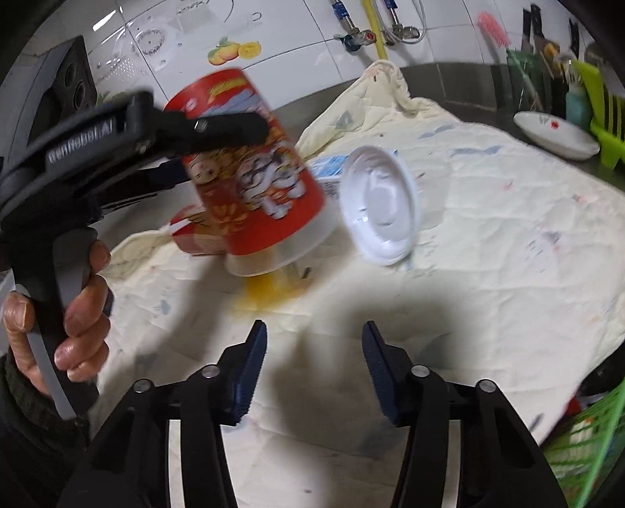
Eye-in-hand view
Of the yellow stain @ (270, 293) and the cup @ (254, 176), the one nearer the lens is the cup.
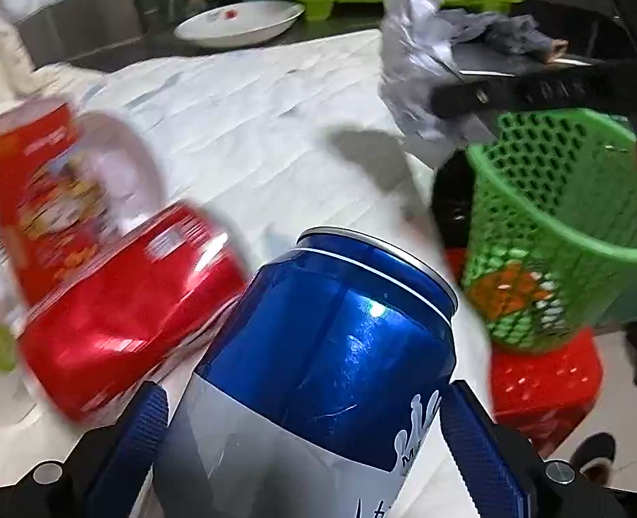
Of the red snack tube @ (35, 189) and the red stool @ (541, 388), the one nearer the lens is the red snack tube.
